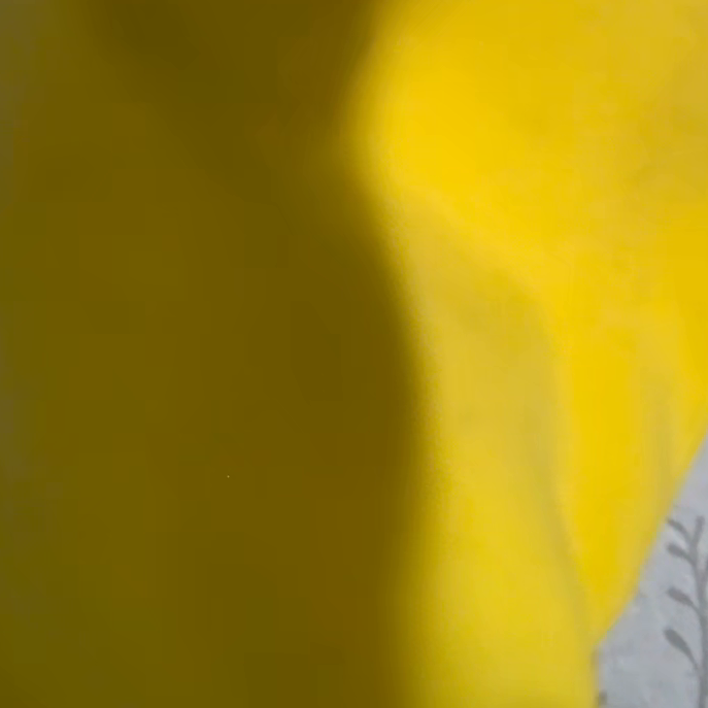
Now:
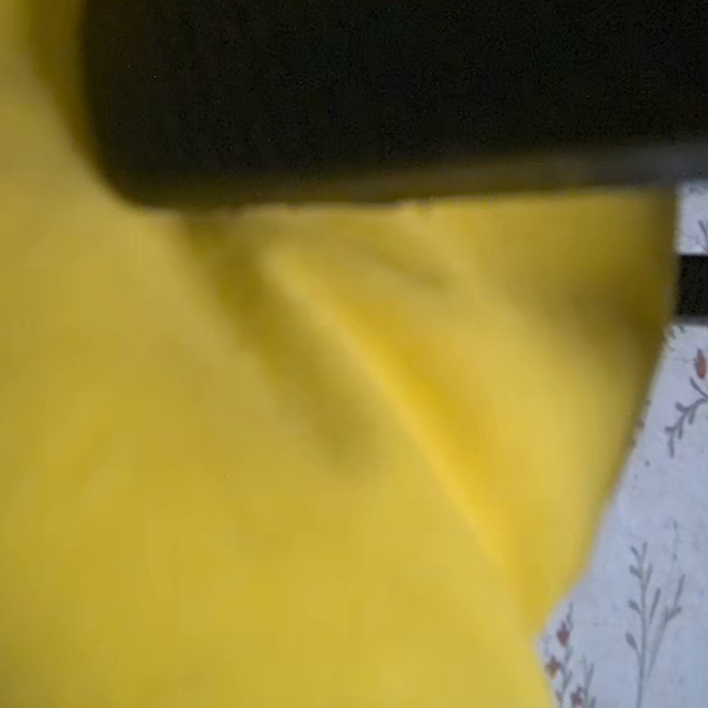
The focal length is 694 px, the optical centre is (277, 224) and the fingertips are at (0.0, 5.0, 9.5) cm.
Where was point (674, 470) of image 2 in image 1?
out of view
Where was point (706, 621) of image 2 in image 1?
out of view
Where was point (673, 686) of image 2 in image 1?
out of view
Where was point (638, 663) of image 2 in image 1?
[696, 673]
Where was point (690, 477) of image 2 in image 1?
out of view
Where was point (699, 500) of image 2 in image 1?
out of view
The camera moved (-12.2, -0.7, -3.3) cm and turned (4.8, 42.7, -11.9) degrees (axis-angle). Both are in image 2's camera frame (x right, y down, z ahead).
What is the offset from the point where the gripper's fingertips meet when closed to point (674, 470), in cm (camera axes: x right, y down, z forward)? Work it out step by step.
Match in image 1: out of view, so can't triangulate
Estimated depth ≈ 16.9 cm
Right of the camera ≈ 9.7 cm
Down from the camera ≈ 5.6 cm
From the fingertips = (right, down, depth) - fingertips = (9.7, 5.6, 16.9) - (0.0, 5.0, 9.5) = (9.7, 0.6, 7.4) cm
Would closing now pinch that exact spot? no
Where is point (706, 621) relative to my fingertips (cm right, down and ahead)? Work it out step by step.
Match in image 1: out of view, so can't triangulate
Estimated depth ≈ 17.0 cm
Right of the camera ≈ 10.5 cm
Down from the camera ≈ 9.1 cm
From the fingertips = (right, down, depth) - fingertips = (10.5, 9.1, 17.0) - (0.0, 5.0, 9.5) = (10.5, 4.1, 7.5) cm
Would closing now pinch that exact spot? no
